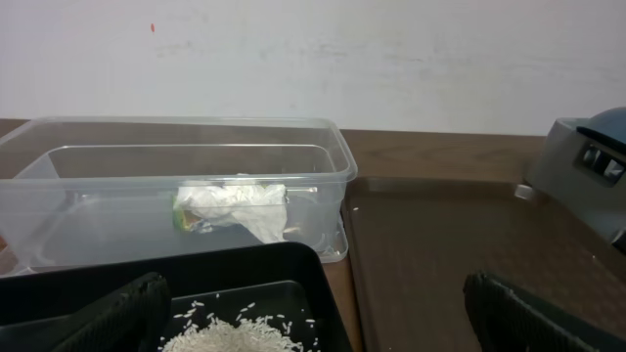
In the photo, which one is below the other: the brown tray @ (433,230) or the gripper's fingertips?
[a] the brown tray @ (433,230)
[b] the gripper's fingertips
[b]
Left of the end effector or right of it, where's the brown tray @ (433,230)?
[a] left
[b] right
[b]
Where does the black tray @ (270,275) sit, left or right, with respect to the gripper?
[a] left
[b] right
[a]
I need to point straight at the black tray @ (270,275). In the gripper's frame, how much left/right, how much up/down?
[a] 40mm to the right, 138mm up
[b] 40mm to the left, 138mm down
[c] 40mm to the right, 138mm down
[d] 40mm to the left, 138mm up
[b]
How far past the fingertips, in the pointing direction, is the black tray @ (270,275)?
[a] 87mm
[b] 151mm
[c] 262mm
[b]
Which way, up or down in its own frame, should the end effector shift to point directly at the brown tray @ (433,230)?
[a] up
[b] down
[b]
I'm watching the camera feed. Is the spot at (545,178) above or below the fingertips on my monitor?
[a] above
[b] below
[a]
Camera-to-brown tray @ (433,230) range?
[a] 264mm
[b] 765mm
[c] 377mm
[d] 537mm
[c]
